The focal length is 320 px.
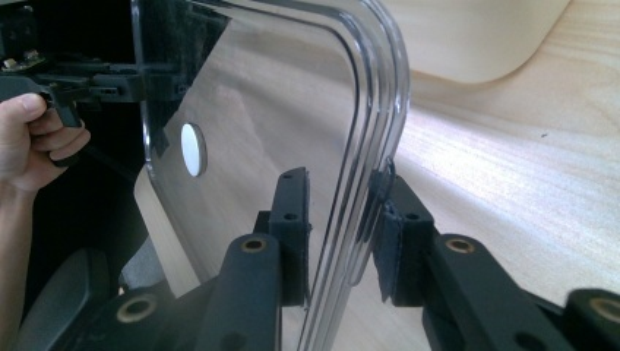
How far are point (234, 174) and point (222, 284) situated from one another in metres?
0.218

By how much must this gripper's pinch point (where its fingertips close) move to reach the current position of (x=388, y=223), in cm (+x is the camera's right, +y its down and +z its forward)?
(1.1, 0.6, -3.2)

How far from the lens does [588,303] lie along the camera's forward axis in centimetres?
5.4

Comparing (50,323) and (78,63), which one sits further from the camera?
(78,63)

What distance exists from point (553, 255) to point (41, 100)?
368 mm

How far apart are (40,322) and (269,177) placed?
0.817ft

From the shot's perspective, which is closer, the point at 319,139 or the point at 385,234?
the point at 385,234

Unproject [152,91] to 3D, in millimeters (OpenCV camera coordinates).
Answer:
(-160, -85, 324)

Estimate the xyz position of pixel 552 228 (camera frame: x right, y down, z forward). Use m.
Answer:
(0.096, 0.022, 0.124)

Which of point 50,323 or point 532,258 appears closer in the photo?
point 532,258

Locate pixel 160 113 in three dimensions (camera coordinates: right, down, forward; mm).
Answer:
(-170, -70, 361)

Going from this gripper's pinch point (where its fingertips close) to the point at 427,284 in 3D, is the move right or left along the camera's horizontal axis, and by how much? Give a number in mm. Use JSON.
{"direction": "right", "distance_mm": 18}

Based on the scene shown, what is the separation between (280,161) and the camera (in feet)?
0.780

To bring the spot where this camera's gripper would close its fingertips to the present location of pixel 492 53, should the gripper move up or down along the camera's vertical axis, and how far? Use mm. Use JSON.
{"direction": "up", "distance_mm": 59}

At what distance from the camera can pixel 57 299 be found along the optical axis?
0.283 meters

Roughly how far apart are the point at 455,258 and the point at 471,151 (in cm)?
10.4

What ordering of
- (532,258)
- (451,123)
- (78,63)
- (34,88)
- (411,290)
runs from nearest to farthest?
1. (411,290)
2. (532,258)
3. (451,123)
4. (34,88)
5. (78,63)

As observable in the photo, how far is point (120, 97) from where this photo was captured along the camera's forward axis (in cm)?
29.0

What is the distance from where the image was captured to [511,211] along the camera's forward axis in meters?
0.135

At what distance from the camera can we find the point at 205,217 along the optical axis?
281 millimetres

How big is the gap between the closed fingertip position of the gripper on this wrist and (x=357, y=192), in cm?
2.2

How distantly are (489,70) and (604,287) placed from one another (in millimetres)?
97

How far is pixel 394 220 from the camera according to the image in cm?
7.7

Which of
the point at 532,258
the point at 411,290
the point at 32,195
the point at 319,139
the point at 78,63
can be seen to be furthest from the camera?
the point at 32,195

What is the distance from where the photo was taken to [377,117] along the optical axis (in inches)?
3.31

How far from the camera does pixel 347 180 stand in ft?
0.301
